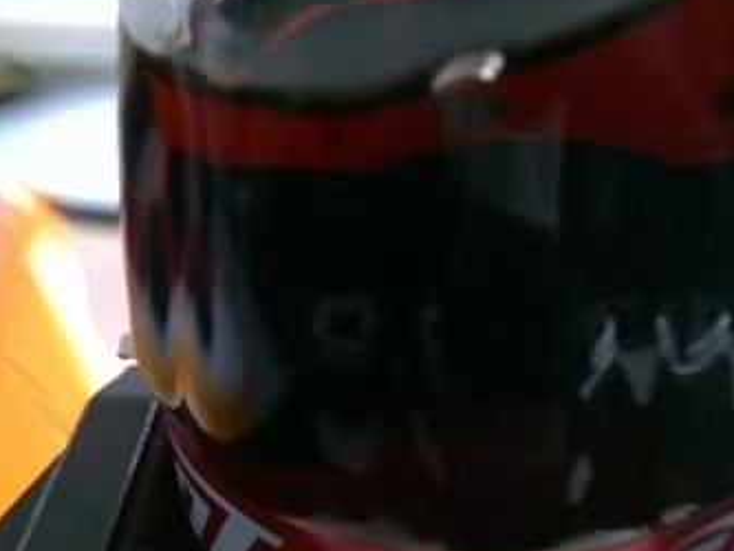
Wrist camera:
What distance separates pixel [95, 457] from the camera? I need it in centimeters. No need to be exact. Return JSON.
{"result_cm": 7}
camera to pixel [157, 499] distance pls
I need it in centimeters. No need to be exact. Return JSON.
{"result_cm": 6}
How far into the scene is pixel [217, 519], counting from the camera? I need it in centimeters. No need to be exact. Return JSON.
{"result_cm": 6}
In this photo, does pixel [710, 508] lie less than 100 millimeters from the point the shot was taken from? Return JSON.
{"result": true}
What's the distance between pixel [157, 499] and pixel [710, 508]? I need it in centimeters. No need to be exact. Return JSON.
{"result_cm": 4}
